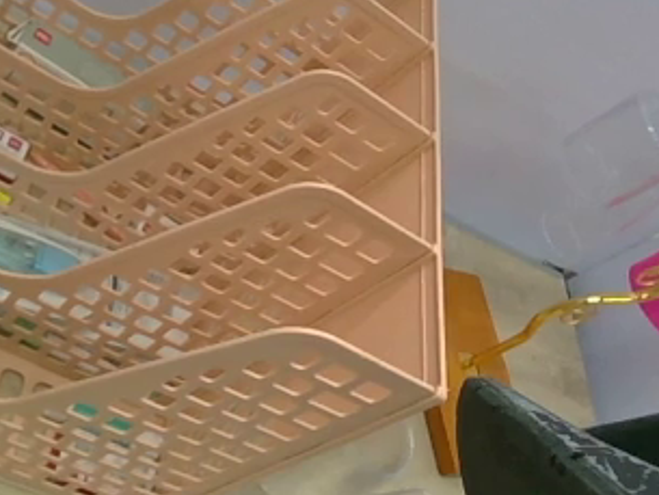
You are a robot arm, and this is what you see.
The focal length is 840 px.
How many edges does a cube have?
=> Twelve edges
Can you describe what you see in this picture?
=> A peach-coloured plastic rack with several perforated trays holds small items, with a gold-coloured metal stand on a wooden base, a clear container and something bright pink beside it.
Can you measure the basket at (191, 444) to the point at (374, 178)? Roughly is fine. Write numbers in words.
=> nineteen centimetres
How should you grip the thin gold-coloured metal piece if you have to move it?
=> Close gently on a straight part of it and lift slowly so it doesn't bend or tip.
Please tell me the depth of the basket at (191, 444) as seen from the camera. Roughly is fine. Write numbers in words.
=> forty-four centimetres
